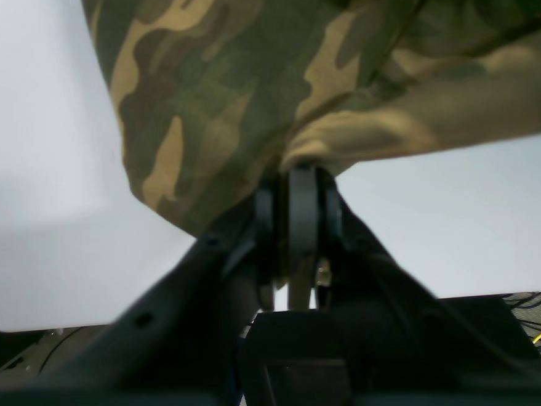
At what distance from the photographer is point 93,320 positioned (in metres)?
0.235

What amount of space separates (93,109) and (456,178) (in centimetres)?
18.7

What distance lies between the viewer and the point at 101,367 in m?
0.053

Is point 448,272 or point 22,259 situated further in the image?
point 22,259

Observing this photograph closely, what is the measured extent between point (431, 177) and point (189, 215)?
114 millimetres

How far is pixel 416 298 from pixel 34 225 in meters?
0.246

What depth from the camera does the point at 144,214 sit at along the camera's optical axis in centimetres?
19.7

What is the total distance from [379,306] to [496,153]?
0.107 meters

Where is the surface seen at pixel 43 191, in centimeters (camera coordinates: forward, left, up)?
(21.8, 14.1, 0.7)

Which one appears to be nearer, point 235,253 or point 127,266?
point 235,253

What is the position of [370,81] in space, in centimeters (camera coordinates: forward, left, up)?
(13.0, -3.9, 4.8)

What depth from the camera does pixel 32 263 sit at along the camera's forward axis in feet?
0.786

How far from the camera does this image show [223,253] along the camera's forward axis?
8.4 centimetres

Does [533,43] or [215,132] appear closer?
[533,43]

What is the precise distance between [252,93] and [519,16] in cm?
10.2

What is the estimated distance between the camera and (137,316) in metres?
0.064

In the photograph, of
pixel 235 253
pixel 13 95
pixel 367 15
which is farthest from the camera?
pixel 13 95

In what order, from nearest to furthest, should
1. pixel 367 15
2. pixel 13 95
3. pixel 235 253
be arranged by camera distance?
1. pixel 235 253
2. pixel 367 15
3. pixel 13 95

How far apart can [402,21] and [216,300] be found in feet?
0.383

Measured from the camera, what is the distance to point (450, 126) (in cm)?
12.4

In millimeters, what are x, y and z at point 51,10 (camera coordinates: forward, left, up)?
(179, 112, 99)

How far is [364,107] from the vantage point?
0.426ft

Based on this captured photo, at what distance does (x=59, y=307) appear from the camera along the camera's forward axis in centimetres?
24.2
